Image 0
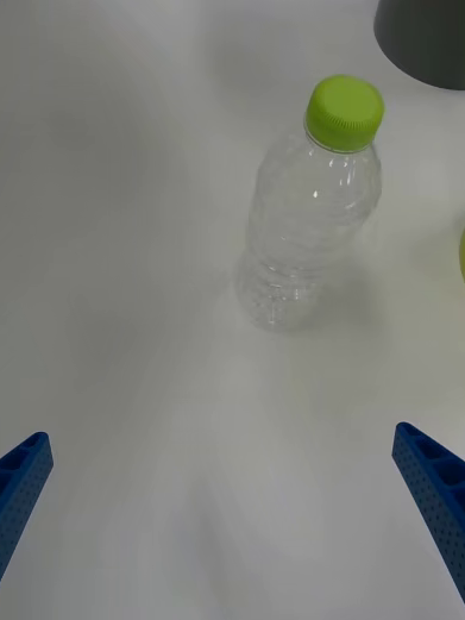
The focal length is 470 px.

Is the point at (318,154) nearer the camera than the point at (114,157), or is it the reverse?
point at (318,154)
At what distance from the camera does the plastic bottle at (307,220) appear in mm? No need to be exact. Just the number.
230
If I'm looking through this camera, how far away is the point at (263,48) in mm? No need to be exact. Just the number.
489
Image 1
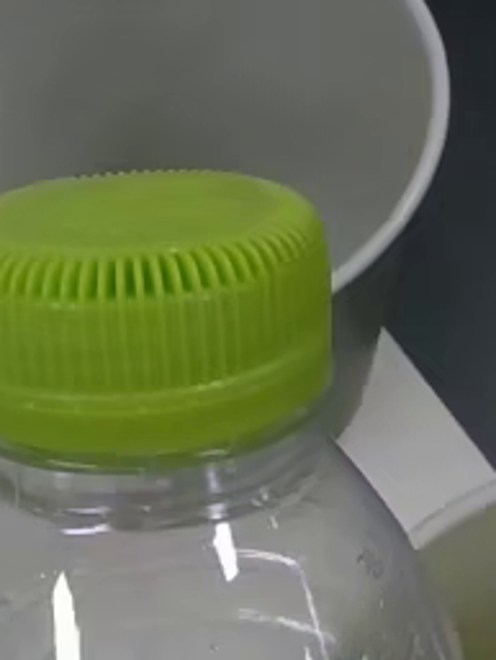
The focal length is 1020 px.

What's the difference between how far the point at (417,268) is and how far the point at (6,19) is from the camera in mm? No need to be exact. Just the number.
1021
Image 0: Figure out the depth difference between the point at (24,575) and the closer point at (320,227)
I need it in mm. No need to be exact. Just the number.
54
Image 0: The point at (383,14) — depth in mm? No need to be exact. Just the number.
486
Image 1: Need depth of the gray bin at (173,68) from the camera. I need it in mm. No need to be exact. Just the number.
495
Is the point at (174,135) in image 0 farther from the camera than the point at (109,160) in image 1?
no
